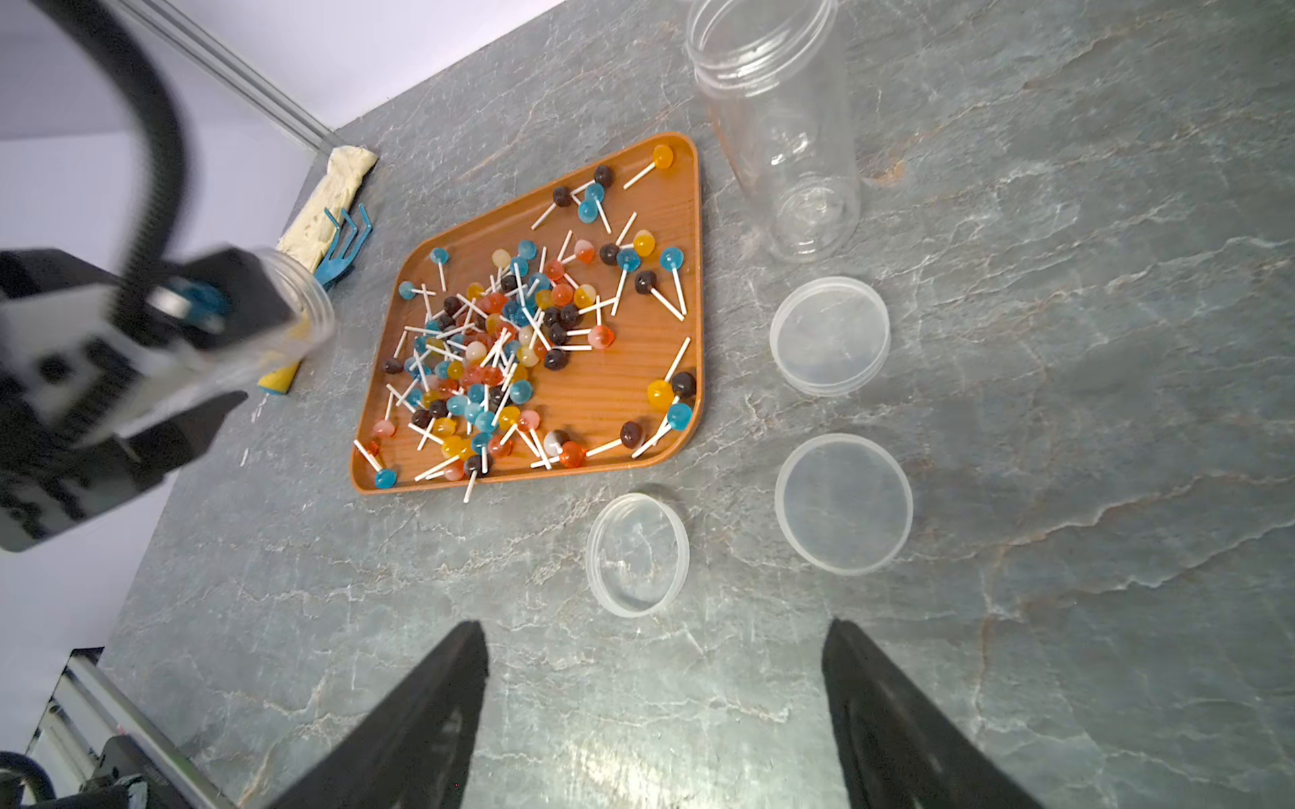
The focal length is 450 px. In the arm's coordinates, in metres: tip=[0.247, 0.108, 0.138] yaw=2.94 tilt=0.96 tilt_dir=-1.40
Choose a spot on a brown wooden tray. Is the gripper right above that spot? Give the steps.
Brown wooden tray: pixel (595, 399)
Where the gripper would land: (788, 627)
Error right in the image ≈ -0.105 m
Error up in the image ≈ 0.118 m
Image right, in the arm's axes = (cos(yaw), sin(yaw)) = (cos(2.94), sin(2.94)) = (-0.980, 0.200)
Image up, in the arm's axes = (-sin(yaw), cos(yaw)) = (-0.200, -0.980)
Move = error right × image right + error up × image up = -0.105 × (-0.980, 0.200) + 0.118 × (-0.200, -0.980) = (0.079, -0.137) m
Goal = tip + move = (0.247, 0.108) + (0.079, -0.137) = (0.326, -0.029) m
Length of the move = √(0.079² + (-0.137)²) = 0.158 m
Lined up (within 0.02 m)? 0.158 ≥ 0.02, so no
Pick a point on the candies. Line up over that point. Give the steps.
Candies: pixel (490, 352)
Where the gripper would land: (788, 627)
Error right in the image ≈ -0.191 m
Error up in the image ≈ 0.165 m
Image right, in the arm's axes = (cos(yaw), sin(yaw)) = (cos(2.94), sin(2.94)) = (-0.980, 0.200)
Image up, in the arm's axes = (-sin(yaw), cos(yaw)) = (-0.200, -0.980)
Move = error right × image right + error up × image up = -0.191 × (-0.980, 0.200) + 0.165 × (-0.200, -0.980) = (0.154, -0.200) m
Goal = tip + move = (0.247, 0.108) + (0.154, -0.200) = (0.401, -0.092) m
Length of the move = √(0.154² + (-0.200)²) = 0.252 m
Lined up before the move (within 0.02 m)? 0.252 ≥ 0.02, so no
